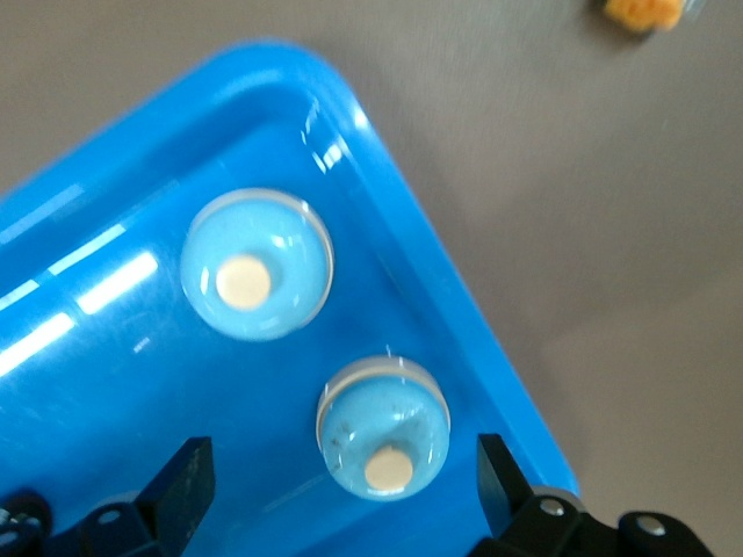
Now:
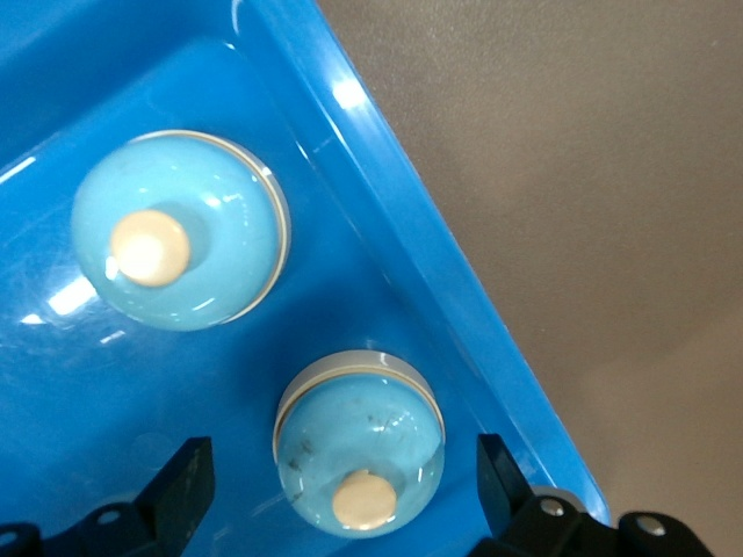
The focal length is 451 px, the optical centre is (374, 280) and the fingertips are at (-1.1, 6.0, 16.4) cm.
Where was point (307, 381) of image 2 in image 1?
[344, 378]
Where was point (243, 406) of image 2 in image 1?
[294, 398]
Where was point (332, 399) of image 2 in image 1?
[364, 393]
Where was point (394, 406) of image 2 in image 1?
[411, 399]
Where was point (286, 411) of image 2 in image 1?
[328, 401]
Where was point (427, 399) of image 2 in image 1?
[436, 395]
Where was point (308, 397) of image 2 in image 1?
[345, 391]
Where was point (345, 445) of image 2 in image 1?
[374, 427]
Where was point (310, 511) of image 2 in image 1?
[346, 479]
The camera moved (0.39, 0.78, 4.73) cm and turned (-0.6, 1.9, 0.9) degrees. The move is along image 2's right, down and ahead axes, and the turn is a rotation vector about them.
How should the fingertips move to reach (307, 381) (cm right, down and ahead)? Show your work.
In image 1: (344, 378)
Lens distortion: small
Without the rotation = (344, 378) rotated by (0.6, -1.9, -0.9) degrees = (331, 374)
Disparity in x = 331 - 307 = 24 px
Pixels from centre = 331 - 374 = -43 px
Depth = (focal length · move right - pixels from centre · move ahead) / disparity = (451 · 0.39 - (-43) · 4.73) / 24 = (175.89 - (-203.39)) / 24 = 379.28 / 24 = 15.8 cm
Right of the camera = (x - centre x) · depth / focal length = (307 - 374) · 15.8 / 451 = -2.3 cm
Down from the camera = (y - centre y) · depth / focal length = (381 - 280) · 15.8 / 451 = 3.5 cm
From the fingertips = (right, down, depth) - fingertips = (-2.3, 3.5, 15.8) - (-1.1, 6.0, 16.4) = (-1.2, -2.5, -0.6) cm
If I closed now, would that point be between the fingertips? no
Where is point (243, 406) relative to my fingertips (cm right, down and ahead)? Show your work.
In image 1: (294, 398)
Lens distortion: small
Without the rotation = (294, 398) rotated by (0.6, -1.9, -0.9) degrees = (281, 395)
Disparity in x = 281 - 243 = 38 px
Pixels from centre = 281 - 374 = -93 px
Depth = (focal length · move right - pixels from centre · move ahead) / disparity = (451 · 0.39 - (-93) · 4.73) / 38 = (175.89 - (-439.89)) / 38 = 615.78 / 38 = 16.2 cm
Right of the camera = (x - centre x) · depth / focal length = (243 - 374) · 16.2 / 451 = -4.7 cm
Down from the camera = (y - centre y) · depth / focal length = (406 - 280) · 16.2 / 451 = 4.5 cm
From the fingertips = (right, down, depth) - fingertips = (-4.7, 4.5, 16.2) - (-1.1, 6.0, 16.4) = (-3.6, -1.5, -0.2) cm
If I closed now, would that point be between the fingertips? maybe
